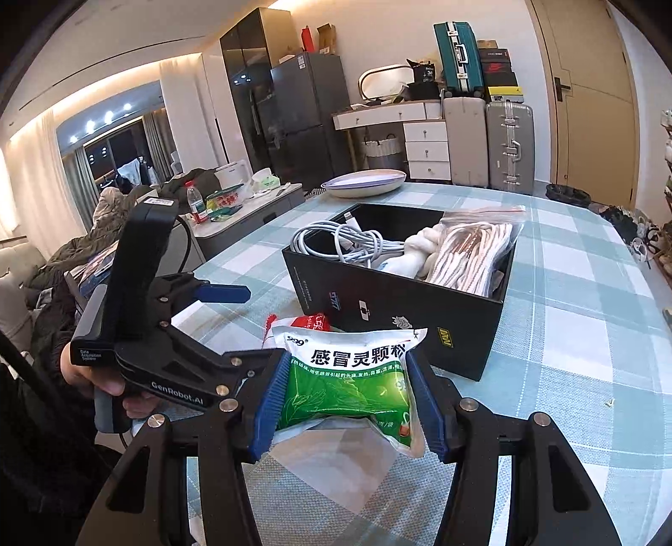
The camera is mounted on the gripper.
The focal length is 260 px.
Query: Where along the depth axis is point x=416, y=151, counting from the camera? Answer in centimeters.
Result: Roughly 183.7 cm
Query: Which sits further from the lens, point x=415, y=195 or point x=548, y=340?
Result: Point x=415, y=195
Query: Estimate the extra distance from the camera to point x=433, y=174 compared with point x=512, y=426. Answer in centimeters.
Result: Roughly 180.2 cm
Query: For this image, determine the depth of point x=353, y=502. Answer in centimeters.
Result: Roughly 10.5 cm
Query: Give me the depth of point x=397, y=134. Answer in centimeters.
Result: Roughly 212.5 cm
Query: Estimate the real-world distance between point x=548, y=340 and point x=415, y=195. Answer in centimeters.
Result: Roughly 41.6 cm
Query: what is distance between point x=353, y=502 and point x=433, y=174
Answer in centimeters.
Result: Roughly 212.4 cm
